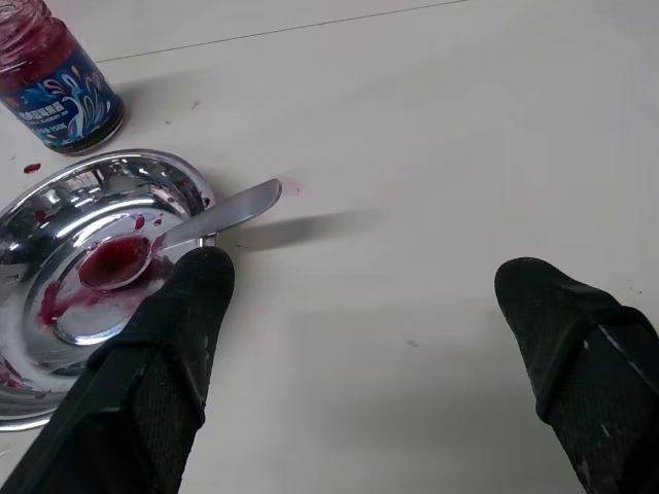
What depth does the camera see the surface at (215, 206) at? Roughly is fine. Answer in a sentence.
Answer: The distance from the camera to the surface at (215, 206) comes out to 19 cm.
Report the point-to-point distance between the surface at (544, 387) and the surface at (276, 68). Roughly is fine. Answer in a sentence.
Answer: The estimated distance from the surface at (276, 68) to the surface at (544, 387) is 28 cm.
The surface at (322, 156): less than 10 cm from camera? Yes or no?
Answer: no
What distance separates the surface at (397, 114) from the camera? Roughly is fine. Answer in a sentence.
Answer: The z-distance from the camera to the surface at (397, 114) is 24 cm.
Looking at this photo, what's the depth of the surface at (544, 387)? Roughly is fine. Answer in a sentence.
Answer: The camera is separated from the surface at (544, 387) by 8 cm.
